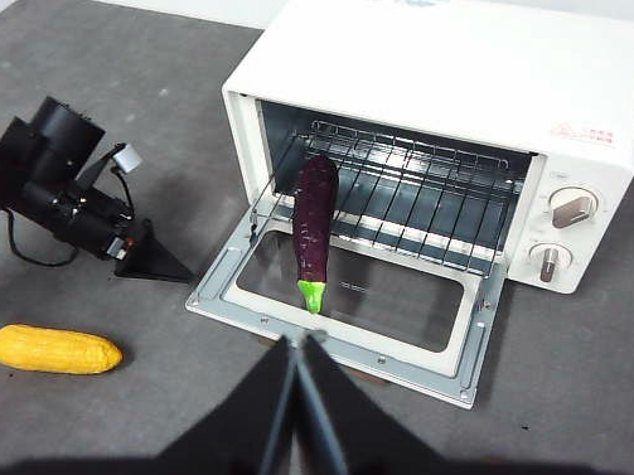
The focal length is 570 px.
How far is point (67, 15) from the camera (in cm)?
101.9
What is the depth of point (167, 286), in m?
0.642
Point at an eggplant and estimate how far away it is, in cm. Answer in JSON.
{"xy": [314, 226], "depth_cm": 55.7}
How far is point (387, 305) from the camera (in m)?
0.607
